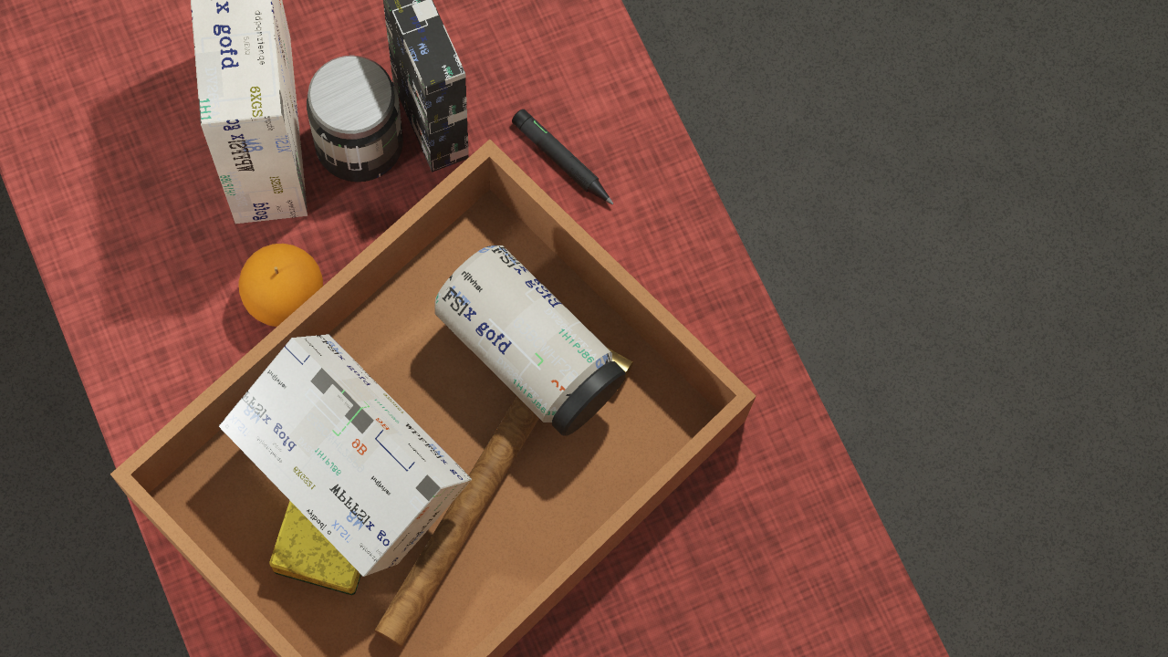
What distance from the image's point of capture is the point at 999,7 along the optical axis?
2462 mm

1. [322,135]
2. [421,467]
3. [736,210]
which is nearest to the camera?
[421,467]

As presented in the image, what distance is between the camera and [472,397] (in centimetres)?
165.6

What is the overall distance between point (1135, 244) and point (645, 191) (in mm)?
881

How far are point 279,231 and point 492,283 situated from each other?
0.221m

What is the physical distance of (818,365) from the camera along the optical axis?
2314 mm

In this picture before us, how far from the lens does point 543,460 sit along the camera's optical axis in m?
1.643

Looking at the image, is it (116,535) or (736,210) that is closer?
(116,535)

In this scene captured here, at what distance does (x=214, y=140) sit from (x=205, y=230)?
0.177 metres

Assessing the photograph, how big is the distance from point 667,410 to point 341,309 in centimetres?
27.6

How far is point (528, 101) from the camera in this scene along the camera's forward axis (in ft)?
5.714

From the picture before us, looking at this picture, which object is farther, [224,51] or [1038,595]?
[1038,595]

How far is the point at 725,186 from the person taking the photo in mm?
2377

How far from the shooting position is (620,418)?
1.656 m

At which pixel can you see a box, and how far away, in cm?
(344, 453), 152.7 cm

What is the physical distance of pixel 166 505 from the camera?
1.619 metres

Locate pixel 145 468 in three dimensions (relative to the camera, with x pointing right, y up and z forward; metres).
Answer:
(-0.337, -0.108, 1.569)

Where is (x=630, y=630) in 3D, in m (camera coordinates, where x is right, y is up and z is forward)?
(0.037, -0.238, 1.606)
